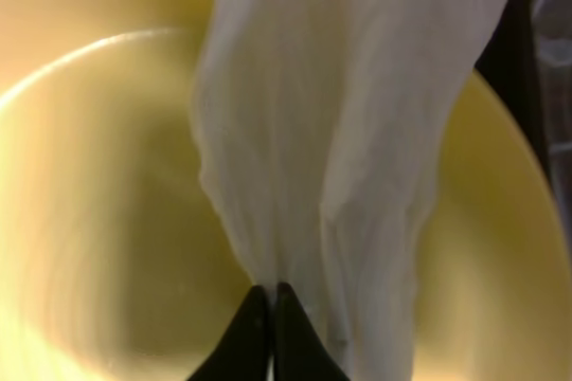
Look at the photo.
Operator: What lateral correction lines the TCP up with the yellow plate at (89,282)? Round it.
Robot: Left 0.05 m
